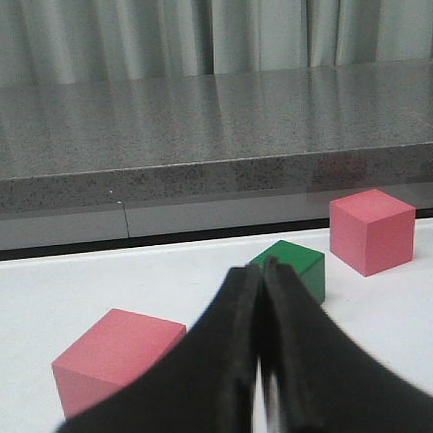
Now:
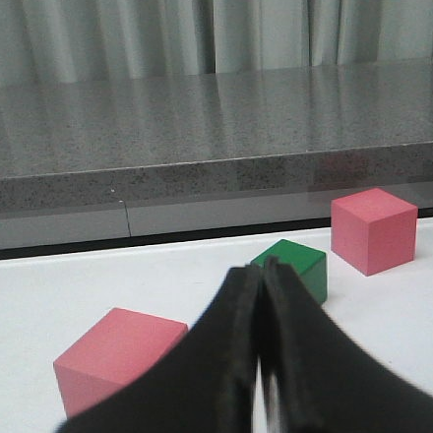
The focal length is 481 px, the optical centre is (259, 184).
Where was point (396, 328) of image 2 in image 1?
[394, 328]
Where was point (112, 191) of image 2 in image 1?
[111, 192]
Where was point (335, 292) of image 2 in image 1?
[333, 293]
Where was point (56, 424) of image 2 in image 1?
[55, 425]
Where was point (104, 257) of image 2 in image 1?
[103, 258]
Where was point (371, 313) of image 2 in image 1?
[369, 313]
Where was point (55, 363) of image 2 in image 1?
[54, 364]
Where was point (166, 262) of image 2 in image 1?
[165, 263]
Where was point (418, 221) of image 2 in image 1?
[416, 222]
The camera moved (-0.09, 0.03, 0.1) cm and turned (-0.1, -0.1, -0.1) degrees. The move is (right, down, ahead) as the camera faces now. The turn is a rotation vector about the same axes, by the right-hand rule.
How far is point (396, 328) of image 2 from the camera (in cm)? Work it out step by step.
In image 1: (394, 328)
Lens distortion: small
Corrected for the turn = (394, 328) rotated by (0.1, 0.1, 0.1) degrees = (395, 327)
Disparity in x = 395 - 396 = -1 px, too small to triangulate
Estimated depth ≈ 40.3 cm
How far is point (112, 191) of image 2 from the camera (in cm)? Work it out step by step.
In image 1: (111, 192)
Lens distortion: small
Corrected for the turn = (111, 192) rotated by (0.1, 0.1, 0.1) degrees = (112, 191)
Disparity in x = 112 - 112 = 0 px, too small to triangulate
Estimated depth ≈ 52.7 cm
